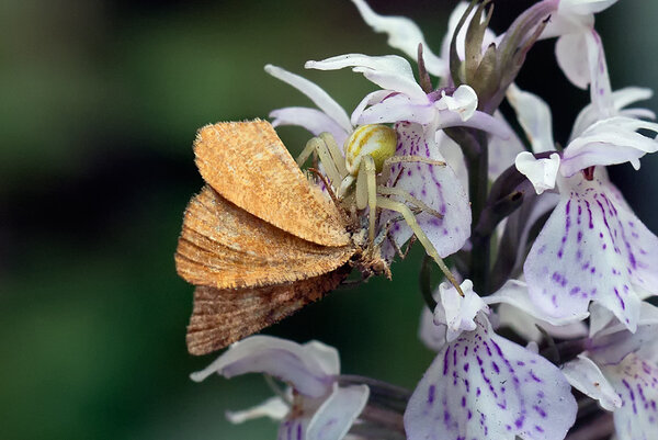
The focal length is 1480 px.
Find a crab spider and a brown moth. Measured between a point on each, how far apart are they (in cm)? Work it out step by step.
Crab spider: pixel (372, 179), depth ~ 10.0 cm
Brown moth: pixel (259, 236), depth ~ 9.9 cm
Gap across the image ~ 0.9 cm
Depth gap = 10.0 - 9.9 = 0.1 cm
Distance = sqrt(gap across the image**2 + depth gap**2) = sqrt(0.9**2 + 0.1**2) = 0.9 cm
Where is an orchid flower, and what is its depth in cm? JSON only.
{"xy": [401, 173], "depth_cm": 10.3}
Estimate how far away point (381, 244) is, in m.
0.102
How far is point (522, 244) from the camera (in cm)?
11.2
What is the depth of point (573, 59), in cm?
11.6
